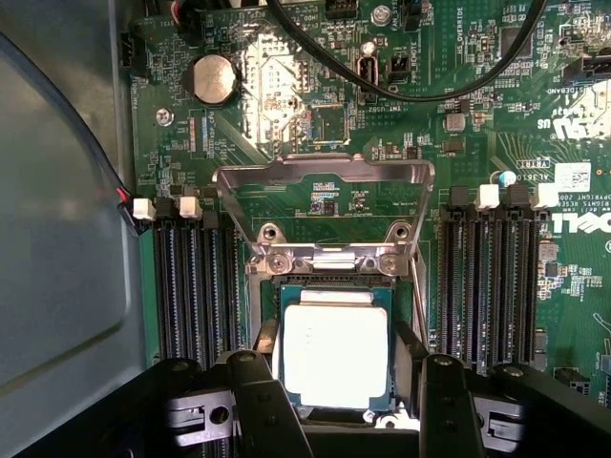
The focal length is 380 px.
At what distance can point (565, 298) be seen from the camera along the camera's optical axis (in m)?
0.151

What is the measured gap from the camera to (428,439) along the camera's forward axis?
0.070m

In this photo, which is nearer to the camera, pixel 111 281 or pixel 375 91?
pixel 375 91

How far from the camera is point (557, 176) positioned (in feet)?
0.483

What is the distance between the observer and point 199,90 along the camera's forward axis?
0.158m

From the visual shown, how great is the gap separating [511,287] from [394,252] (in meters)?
0.049

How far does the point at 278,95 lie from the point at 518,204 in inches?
4.07

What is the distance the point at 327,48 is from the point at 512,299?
128 mm

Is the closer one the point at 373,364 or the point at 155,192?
the point at 373,364

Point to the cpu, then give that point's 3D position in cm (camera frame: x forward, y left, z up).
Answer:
(334, 344), at (14.8, -1.2, -4.4)

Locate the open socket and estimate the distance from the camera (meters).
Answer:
[334, 281], 0.157 meters

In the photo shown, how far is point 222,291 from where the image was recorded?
0.167 metres

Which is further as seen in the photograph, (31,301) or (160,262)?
(160,262)

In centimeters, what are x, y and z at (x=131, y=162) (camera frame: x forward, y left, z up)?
(16.9, 7.9, 3.2)

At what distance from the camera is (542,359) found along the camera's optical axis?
15.4 cm

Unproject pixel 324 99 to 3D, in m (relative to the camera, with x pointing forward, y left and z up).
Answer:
(0.157, -0.008, 0.056)

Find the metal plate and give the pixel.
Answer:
[325, 168]

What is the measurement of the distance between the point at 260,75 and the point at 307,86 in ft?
0.069

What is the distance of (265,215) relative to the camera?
16.5 centimetres

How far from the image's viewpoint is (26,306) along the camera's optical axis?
0.384 ft
